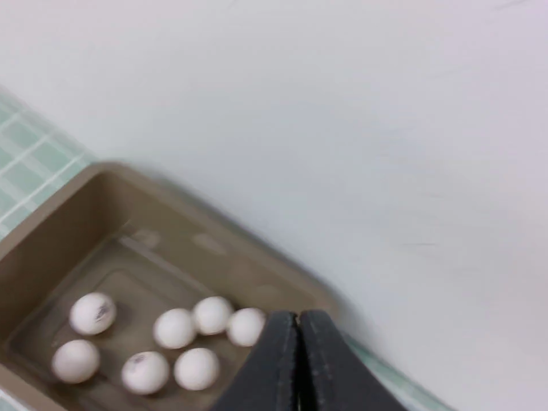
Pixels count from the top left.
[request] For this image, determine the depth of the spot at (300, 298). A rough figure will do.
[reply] 53 cm
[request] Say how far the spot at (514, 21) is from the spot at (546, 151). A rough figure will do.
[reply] 8 cm
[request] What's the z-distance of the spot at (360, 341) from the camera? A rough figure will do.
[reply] 58 cm
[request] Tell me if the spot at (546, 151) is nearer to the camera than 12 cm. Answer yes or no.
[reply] No
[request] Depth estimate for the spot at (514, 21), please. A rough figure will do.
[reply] 24 cm
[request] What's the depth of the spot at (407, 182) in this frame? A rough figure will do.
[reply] 37 cm
